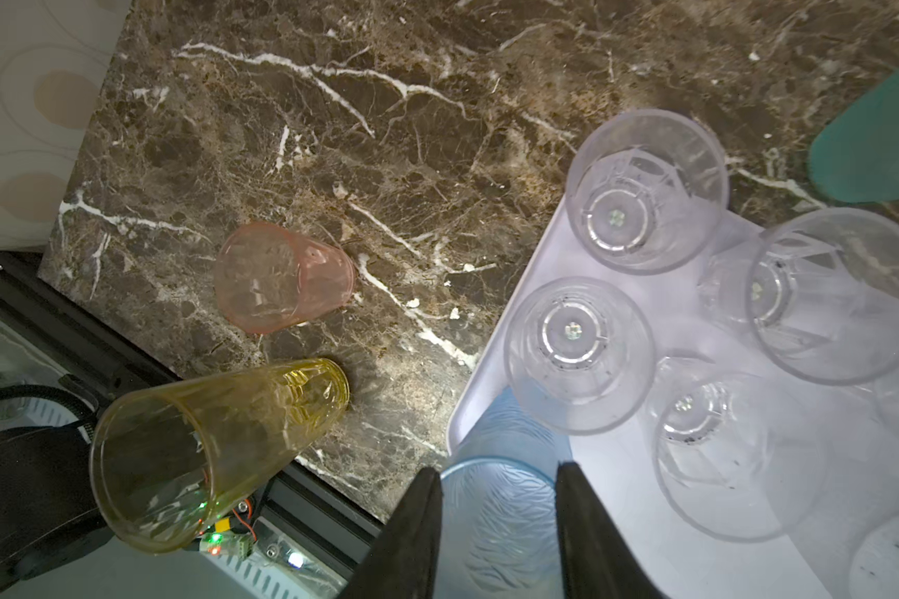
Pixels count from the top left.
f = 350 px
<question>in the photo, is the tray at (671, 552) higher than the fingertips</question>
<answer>No.</answer>
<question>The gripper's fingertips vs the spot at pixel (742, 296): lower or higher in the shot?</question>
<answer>In the shot, the gripper's fingertips appear lower than the spot at pixel (742, 296).</answer>
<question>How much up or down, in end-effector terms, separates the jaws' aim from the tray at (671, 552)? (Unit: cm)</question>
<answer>In the gripper's frame, the tray sits relative to its pointing line, up or down, at 21.2 cm down.</answer>
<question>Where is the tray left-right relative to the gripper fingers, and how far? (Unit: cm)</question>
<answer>To be in line with the tray, the fingertips should slide 13.7 cm to the right.</answer>
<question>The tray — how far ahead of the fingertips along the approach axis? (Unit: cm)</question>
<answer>The fingertips would draw level with the tray after a forward move of 9.3 cm.</answer>
